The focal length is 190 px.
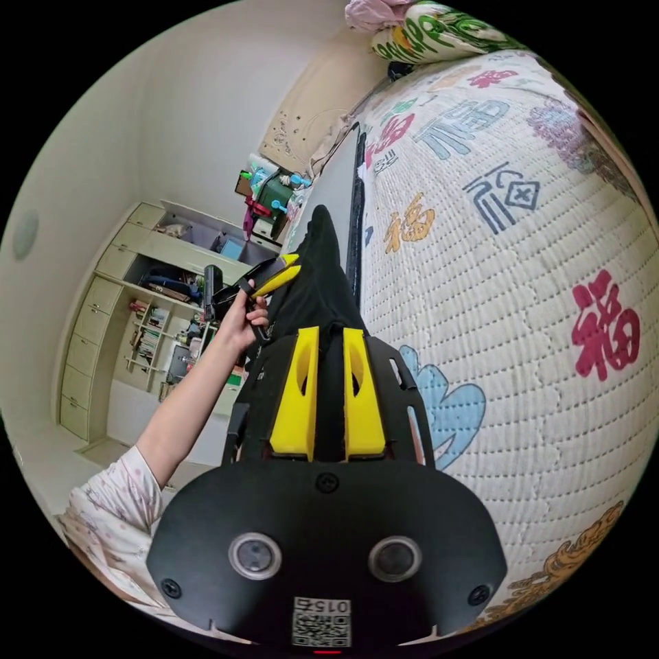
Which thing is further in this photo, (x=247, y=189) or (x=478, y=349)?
(x=247, y=189)

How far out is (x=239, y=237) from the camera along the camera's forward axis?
3.347 m

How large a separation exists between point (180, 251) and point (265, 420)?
13.249 feet

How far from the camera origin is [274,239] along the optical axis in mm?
2612

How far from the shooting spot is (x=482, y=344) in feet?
0.402

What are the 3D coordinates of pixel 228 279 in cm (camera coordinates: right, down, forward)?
(-179.0, -100.3, 316.8)

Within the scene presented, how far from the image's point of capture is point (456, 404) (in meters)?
0.128

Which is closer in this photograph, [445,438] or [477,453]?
[477,453]

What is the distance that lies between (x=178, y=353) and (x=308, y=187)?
325.7 cm

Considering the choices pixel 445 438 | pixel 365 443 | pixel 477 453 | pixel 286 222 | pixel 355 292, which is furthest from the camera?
pixel 286 222

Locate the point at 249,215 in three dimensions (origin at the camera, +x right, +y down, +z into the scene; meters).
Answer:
(-1.158, -1.763, 2.422)

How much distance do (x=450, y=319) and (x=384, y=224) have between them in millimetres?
214

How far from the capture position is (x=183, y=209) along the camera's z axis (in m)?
2.530

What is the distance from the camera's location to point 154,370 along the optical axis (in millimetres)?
2671

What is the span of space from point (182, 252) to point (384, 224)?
3886 mm

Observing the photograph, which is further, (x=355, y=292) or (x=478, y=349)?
(x=355, y=292)

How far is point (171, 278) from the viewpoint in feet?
9.111

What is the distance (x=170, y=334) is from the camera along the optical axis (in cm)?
298.2

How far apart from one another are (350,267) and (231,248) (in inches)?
157.49

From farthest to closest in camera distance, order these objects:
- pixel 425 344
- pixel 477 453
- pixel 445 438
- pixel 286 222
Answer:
pixel 286 222 → pixel 425 344 → pixel 445 438 → pixel 477 453

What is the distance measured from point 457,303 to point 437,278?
0.129 feet

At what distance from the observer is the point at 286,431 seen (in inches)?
2.52

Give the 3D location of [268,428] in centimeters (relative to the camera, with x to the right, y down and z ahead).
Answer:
(-2.2, 3.4, 6.5)
